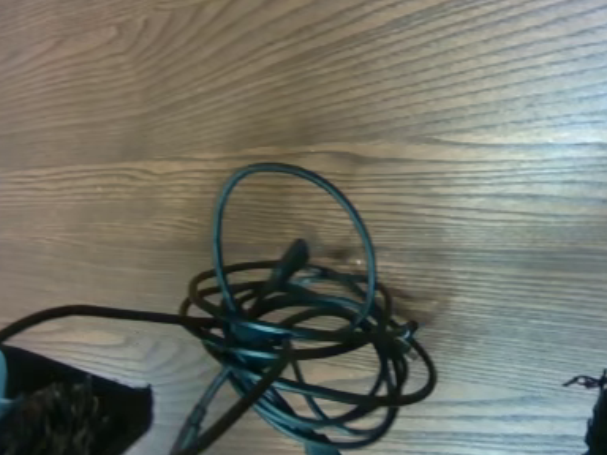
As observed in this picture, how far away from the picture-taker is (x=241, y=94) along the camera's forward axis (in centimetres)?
40.5

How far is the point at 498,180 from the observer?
30.8 cm

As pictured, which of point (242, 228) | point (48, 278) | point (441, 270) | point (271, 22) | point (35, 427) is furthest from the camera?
point (48, 278)

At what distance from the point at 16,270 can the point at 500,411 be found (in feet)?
1.683

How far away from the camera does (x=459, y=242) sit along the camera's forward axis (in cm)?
32.4

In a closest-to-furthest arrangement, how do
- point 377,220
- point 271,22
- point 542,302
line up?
point 542,302, point 377,220, point 271,22

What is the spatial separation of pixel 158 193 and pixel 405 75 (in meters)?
0.241

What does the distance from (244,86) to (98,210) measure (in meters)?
0.201

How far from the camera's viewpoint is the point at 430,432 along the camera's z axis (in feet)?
1.128

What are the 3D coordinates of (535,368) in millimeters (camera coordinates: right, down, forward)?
(143, 87, 305)

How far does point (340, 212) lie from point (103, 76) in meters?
0.272

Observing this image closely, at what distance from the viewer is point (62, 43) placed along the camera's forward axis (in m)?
0.512

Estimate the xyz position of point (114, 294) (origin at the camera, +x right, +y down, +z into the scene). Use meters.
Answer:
(-0.177, 0.063, 0.499)

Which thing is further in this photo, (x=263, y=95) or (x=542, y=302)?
(x=263, y=95)

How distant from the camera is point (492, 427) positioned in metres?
0.322

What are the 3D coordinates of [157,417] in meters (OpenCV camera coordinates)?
(-0.133, 0.175, 0.483)

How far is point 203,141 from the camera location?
0.429 meters

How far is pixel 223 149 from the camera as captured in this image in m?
0.418

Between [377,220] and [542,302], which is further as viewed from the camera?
[377,220]

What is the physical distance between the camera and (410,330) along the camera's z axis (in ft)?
1.119

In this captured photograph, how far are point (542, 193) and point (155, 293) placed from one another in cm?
33.6

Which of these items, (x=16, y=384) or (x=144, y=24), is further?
(x=144, y=24)

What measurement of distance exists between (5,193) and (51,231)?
0.282 ft
